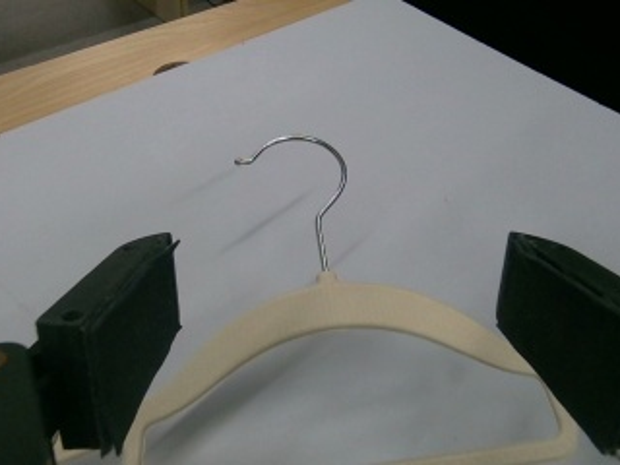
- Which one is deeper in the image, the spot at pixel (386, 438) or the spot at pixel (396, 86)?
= spot at pixel (396, 86)
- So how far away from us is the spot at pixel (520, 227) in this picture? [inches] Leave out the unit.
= 10.5
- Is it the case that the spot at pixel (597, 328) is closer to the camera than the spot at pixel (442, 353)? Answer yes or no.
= yes
